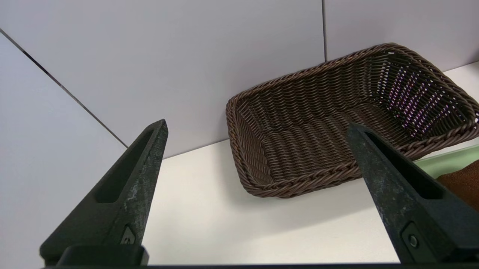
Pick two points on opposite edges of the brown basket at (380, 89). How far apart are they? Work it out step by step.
True span: about 29.9 cm
Edges: (233, 156), (453, 83)
Span in pixels = sqrt((453 - 233)^2 + (156 - 83)^2) = 232 px
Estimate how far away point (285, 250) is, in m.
0.335
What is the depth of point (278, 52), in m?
0.376
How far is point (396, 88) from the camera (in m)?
0.389
